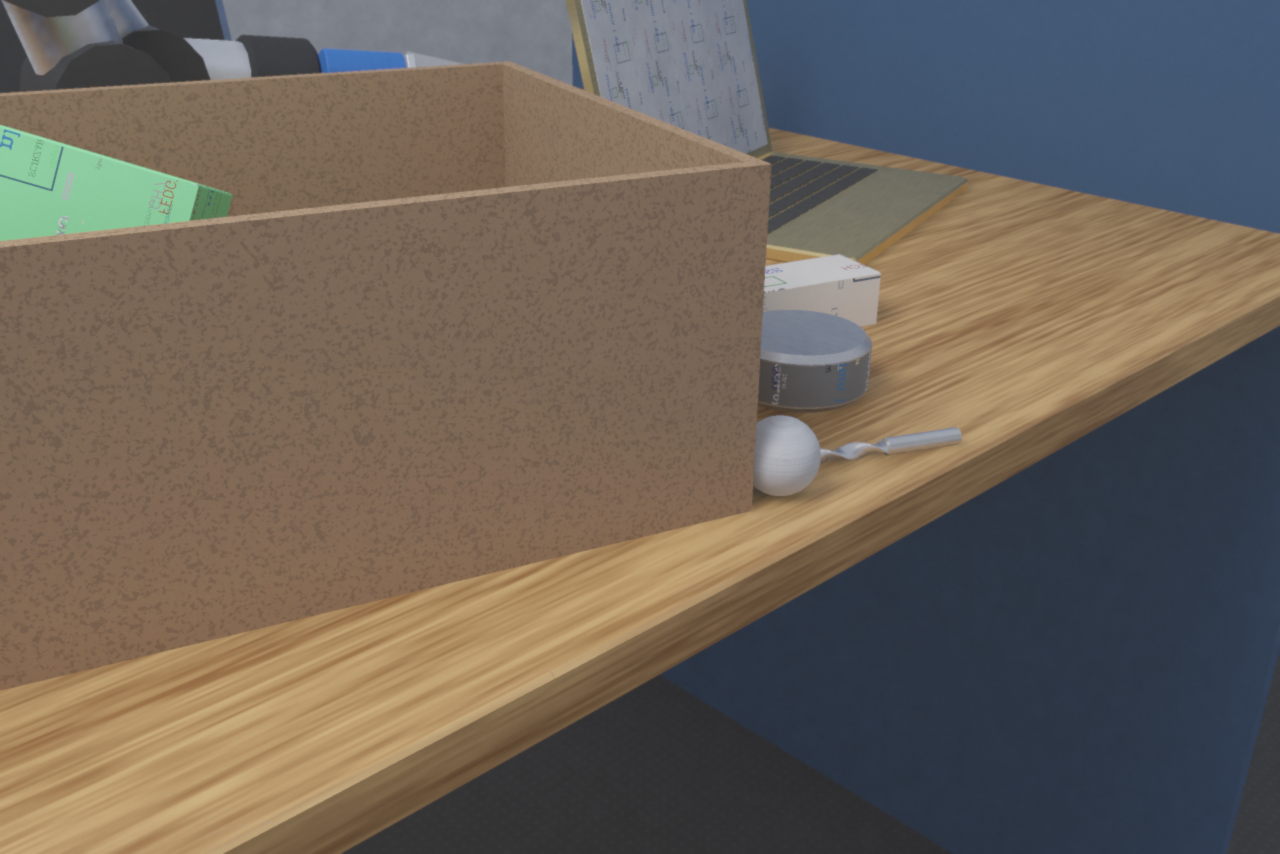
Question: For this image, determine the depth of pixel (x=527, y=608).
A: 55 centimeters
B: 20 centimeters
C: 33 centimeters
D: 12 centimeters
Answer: A

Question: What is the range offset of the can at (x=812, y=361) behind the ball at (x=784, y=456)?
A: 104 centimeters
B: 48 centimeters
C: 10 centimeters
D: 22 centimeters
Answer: C

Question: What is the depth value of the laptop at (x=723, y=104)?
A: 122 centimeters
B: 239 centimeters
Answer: A

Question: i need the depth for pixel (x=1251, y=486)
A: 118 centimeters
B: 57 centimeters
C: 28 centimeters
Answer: A

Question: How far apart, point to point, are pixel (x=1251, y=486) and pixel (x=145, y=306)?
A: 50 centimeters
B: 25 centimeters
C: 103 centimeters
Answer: C

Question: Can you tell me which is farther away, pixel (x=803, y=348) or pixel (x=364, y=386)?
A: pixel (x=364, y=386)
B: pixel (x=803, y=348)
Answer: B

